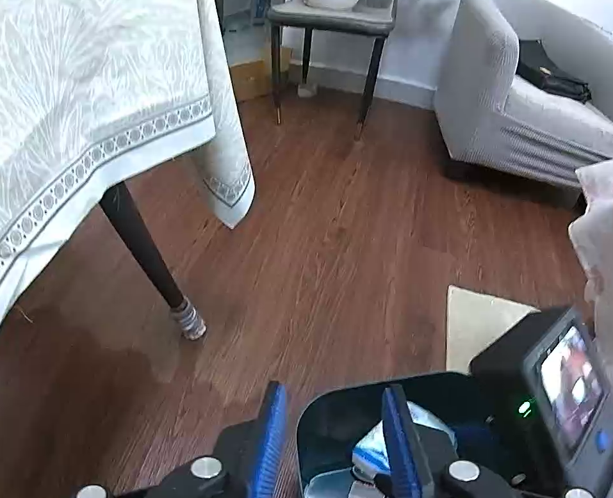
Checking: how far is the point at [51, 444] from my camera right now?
53.6 centimeters

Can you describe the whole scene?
The view looks down on a reddish-brown wood-look floor, with a table under a pale patterned cloth on the left and a light grey armchair holding a black item at the upper right. A dark chair stands against the wall at the back. In the foreground, two blue-lined gripper fingers reach over a dark container with some packaging in it, next to a device with a small lit screen.

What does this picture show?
A gripper with blue-lined fingers is held over a dark open container in a room with a wooden floor, a cloth-covered table and some seats.

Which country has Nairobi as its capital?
Nairobi is the capital of Kenya.

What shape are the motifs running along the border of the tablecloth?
They are small circles set in a row.

